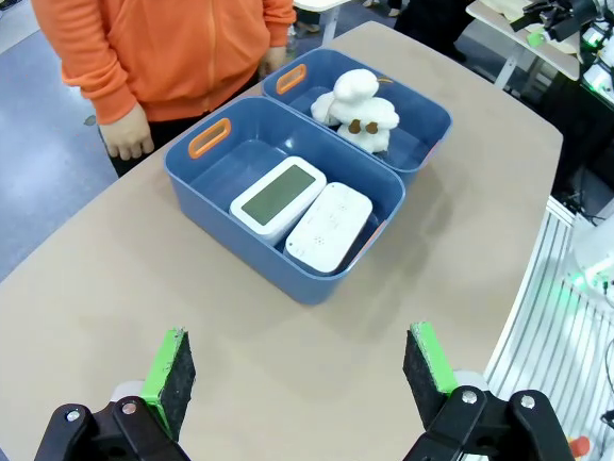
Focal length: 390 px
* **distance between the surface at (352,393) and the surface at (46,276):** 438mm
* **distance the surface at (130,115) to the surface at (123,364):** 391mm
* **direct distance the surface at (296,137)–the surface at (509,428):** 527mm
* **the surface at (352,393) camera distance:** 438mm
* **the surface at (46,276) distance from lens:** 447mm
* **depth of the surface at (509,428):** 86mm
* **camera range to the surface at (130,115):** 569mm
